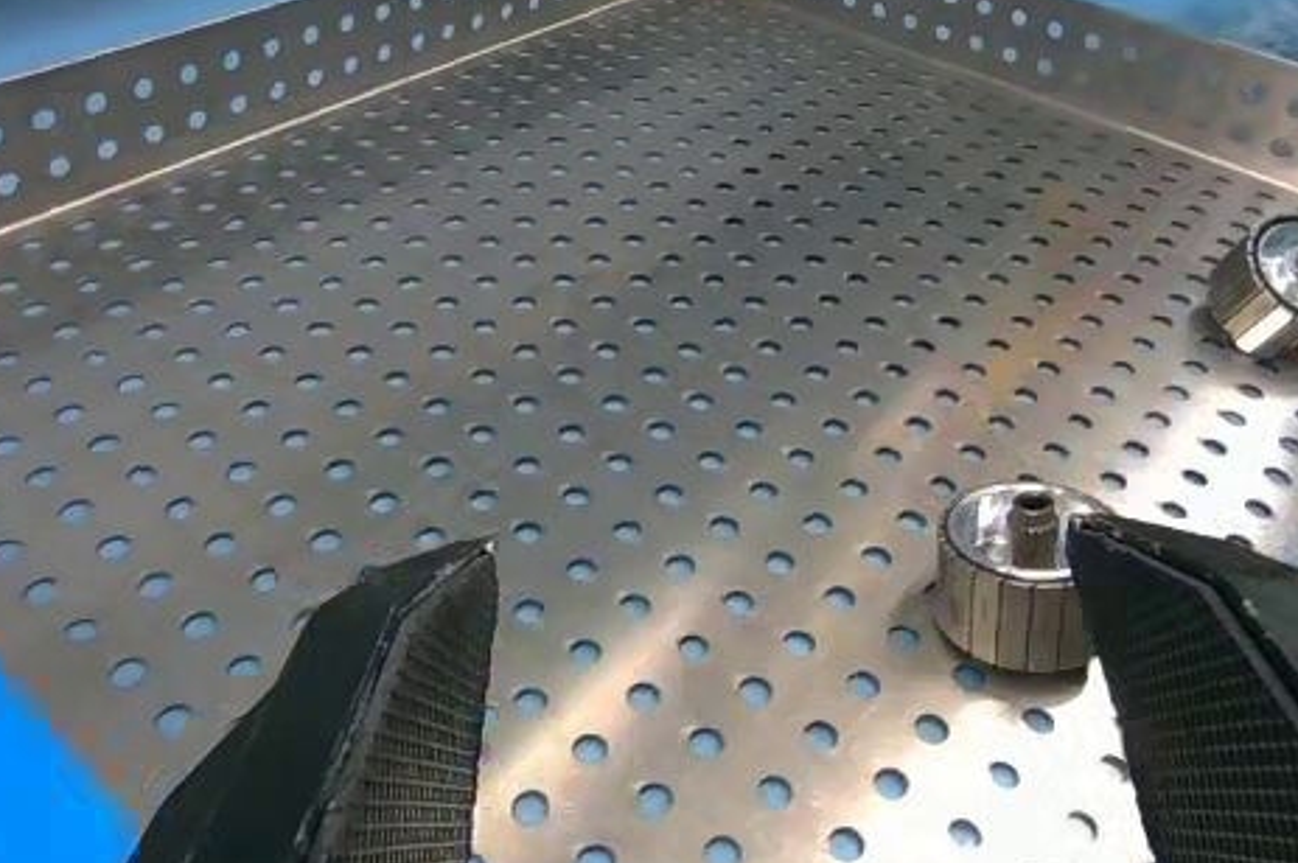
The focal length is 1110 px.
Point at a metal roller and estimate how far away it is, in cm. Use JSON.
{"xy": [1005, 601], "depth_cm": 21.5}
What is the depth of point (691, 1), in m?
0.472
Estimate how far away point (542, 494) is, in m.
0.250
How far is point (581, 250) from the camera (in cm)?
32.4
